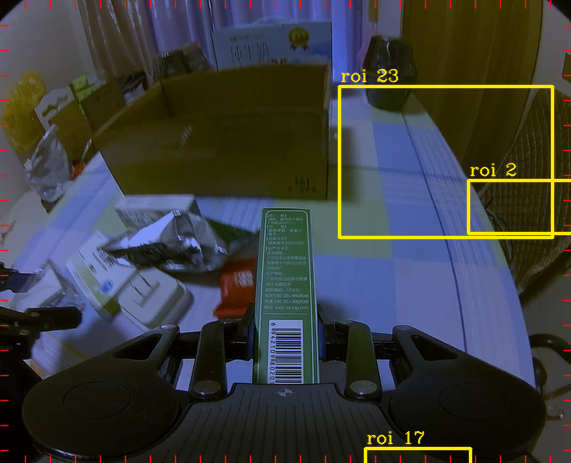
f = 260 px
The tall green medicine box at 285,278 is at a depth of 12.6 cm.
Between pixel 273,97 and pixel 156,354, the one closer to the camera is pixel 156,354.
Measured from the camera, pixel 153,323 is 22.3 cm away.
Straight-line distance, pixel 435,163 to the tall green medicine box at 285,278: 40.3 cm.
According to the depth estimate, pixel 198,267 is 25.7 cm from the camera.
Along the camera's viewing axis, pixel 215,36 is 46.4 cm out.
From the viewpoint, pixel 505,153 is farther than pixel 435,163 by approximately 31.5 cm.
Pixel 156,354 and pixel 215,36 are 66.6 cm apart.
